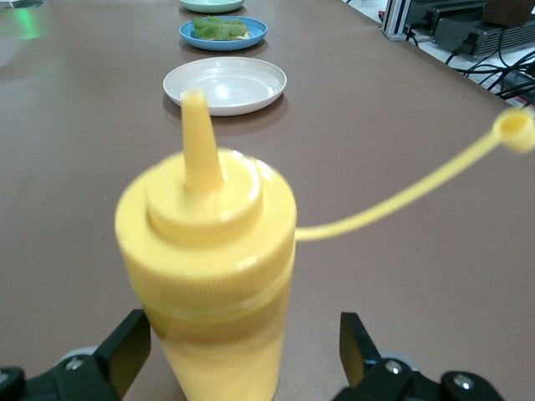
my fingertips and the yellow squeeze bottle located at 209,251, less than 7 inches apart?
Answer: yes
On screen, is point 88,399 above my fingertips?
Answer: no
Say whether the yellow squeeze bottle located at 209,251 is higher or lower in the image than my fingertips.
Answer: higher
